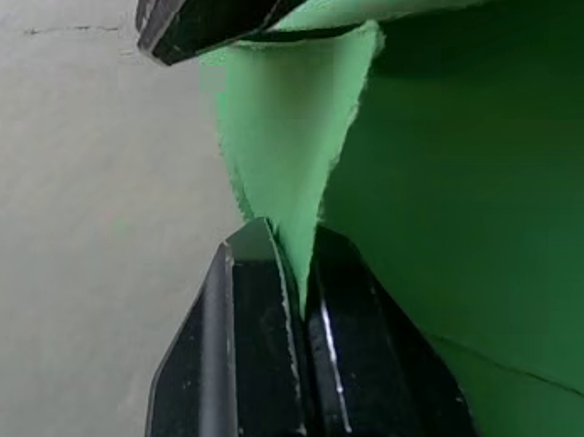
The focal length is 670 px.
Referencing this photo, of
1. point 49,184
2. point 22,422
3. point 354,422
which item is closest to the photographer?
point 354,422

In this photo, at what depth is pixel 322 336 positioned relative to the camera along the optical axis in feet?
0.223

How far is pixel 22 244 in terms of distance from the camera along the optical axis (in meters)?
0.110

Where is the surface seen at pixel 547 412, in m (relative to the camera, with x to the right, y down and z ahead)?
(0.032, 0.024, 0.086)

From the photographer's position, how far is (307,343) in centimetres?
6.9

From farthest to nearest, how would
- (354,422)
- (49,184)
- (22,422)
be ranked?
1. (49,184)
2. (22,422)
3. (354,422)

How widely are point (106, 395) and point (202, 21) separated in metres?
0.058

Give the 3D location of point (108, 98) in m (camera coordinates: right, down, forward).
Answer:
(-0.035, -0.023, 0.124)

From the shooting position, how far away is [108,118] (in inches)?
4.77

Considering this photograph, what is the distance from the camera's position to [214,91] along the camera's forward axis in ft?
0.395

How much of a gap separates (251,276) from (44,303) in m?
0.047

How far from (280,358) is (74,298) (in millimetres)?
52

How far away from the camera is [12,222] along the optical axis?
11.2cm

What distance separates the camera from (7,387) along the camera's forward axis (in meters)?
0.098

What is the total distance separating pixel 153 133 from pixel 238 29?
0.086 feet

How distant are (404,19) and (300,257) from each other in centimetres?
5.9

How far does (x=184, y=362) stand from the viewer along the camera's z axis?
67 millimetres

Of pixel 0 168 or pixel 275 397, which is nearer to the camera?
pixel 275 397

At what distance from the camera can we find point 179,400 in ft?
0.207

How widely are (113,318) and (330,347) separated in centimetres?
4.8

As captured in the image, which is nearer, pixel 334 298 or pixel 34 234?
pixel 334 298

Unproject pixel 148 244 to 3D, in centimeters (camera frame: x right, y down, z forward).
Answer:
(-2.4, 0.4, 10.8)

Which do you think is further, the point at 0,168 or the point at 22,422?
the point at 0,168
